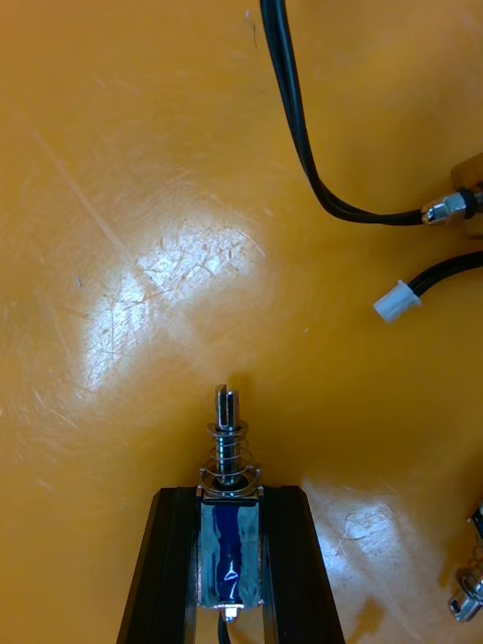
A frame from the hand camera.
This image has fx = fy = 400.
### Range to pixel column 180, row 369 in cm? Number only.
9.9

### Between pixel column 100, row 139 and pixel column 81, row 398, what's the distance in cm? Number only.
6.5

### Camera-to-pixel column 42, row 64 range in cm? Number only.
9.0

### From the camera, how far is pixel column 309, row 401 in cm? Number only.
9.7

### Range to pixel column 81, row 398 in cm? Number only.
10.4

